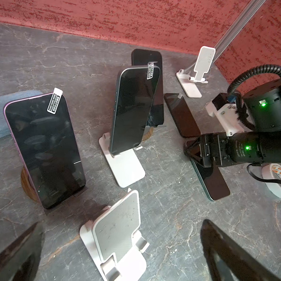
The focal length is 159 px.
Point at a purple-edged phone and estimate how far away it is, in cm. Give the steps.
Pixel: (45, 150)
Edges: (31, 97), (60, 203)
Size in the image = sqrt((60 - 31)^2 + (203 - 97)^2) = 110 px
Actual size: about 14.5 cm
Depth = focal length * actual size / size in the image = 159 * 14.5 / 110 = 21.0 cm
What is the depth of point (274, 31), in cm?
59.0
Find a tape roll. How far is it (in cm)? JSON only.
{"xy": [273, 188], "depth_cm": 44.5}
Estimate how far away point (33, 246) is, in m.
0.083
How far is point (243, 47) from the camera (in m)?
0.686
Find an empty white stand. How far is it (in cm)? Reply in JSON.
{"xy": [118, 233], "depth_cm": 18.8}
